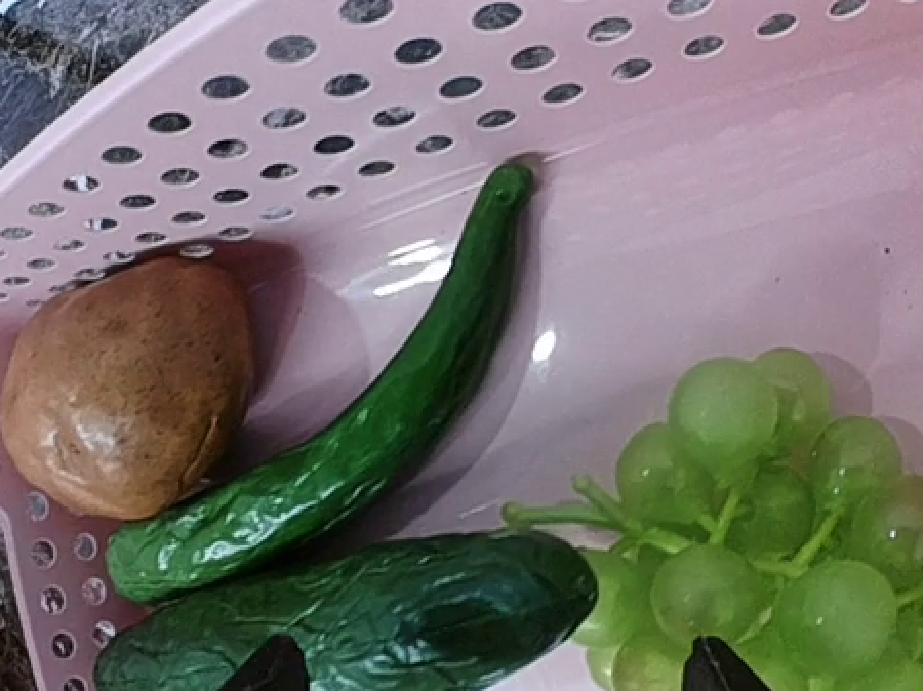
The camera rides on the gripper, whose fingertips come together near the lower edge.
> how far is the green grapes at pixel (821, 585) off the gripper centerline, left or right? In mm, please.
48mm right.
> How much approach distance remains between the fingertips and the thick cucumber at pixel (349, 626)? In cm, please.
~2.1cm.
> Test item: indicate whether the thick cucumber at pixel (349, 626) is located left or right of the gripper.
Left.
